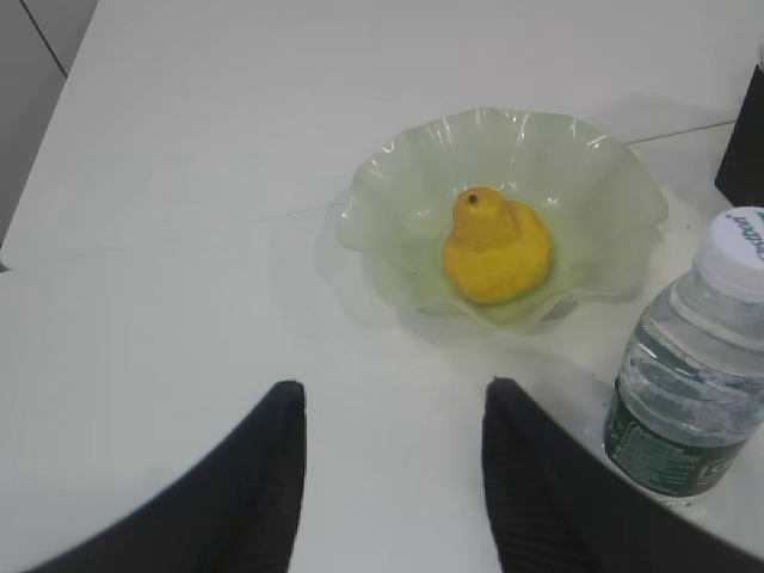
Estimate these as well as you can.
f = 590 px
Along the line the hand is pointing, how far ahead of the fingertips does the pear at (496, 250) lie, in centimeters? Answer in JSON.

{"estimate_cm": 25.4}

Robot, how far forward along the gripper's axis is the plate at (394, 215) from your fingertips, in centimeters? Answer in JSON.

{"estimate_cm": 34.7}

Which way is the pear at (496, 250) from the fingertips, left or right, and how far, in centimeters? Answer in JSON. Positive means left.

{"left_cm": -6.8}

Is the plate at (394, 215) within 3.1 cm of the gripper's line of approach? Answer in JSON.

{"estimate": false}

